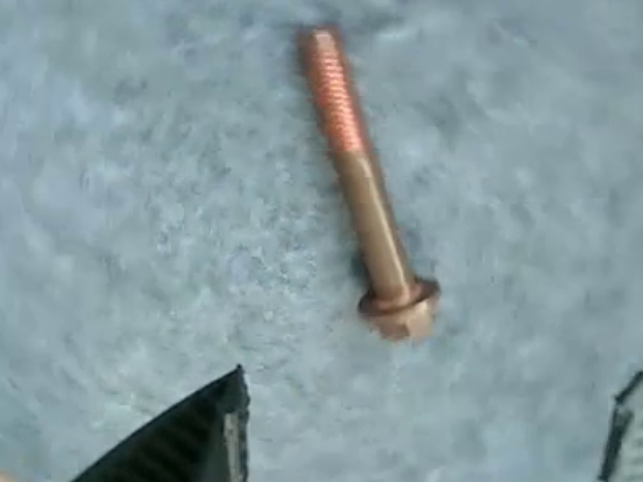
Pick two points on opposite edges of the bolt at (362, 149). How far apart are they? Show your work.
Physical size ~ 7.9 cm
Opposite edges: (332, 26), (408, 338)
Size in pixels = sqrt((408 - 332)**2 + (338 - 26)**2) = 321 px
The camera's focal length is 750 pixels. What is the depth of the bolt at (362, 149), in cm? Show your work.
Distance from the camera = focal length * physical size / size in pixels = 750 * 7.9 / 321 = 18.5 cm
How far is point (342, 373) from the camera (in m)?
0.202
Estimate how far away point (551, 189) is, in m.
0.175
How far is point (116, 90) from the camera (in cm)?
17.4
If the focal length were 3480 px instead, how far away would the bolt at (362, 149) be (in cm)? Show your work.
Distance from the camera = focal length * physical size / size in pixels = 3480 * 7.9 / 321 = 85.6 cm
